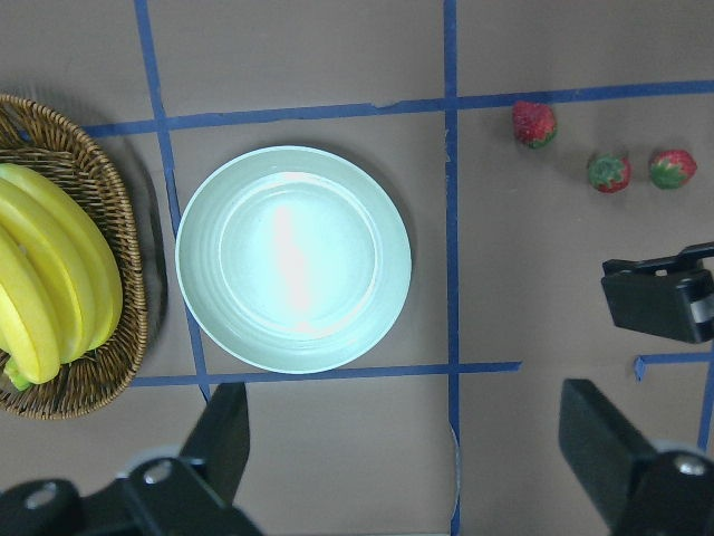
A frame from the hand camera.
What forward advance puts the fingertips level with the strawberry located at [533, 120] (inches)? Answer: 10.5 inches
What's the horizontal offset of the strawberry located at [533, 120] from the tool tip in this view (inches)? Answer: right by 4.4 inches
